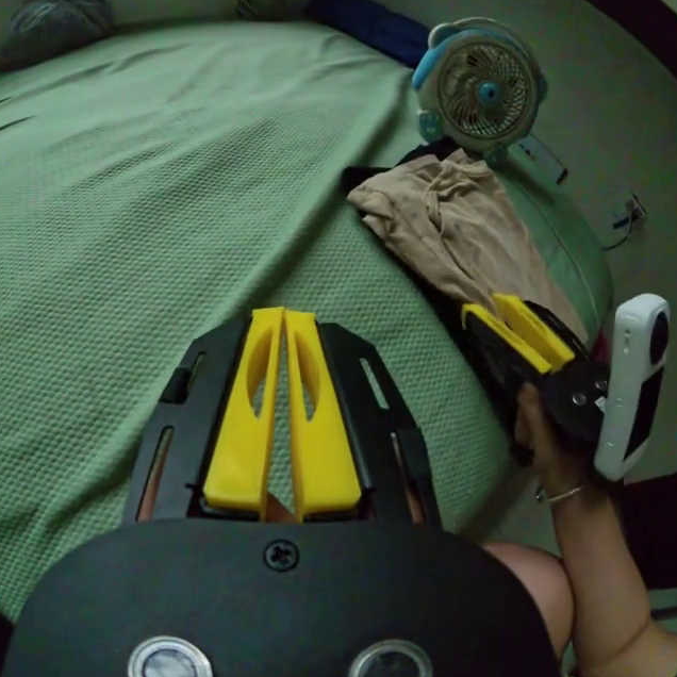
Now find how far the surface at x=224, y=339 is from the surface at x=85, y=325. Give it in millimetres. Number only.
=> 192
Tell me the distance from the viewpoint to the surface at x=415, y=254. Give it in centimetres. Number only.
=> 30.8
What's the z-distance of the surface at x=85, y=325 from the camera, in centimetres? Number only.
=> 19.0
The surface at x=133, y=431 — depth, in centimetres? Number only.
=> 17.7
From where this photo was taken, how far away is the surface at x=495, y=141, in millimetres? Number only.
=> 491
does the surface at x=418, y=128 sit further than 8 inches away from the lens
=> Yep.
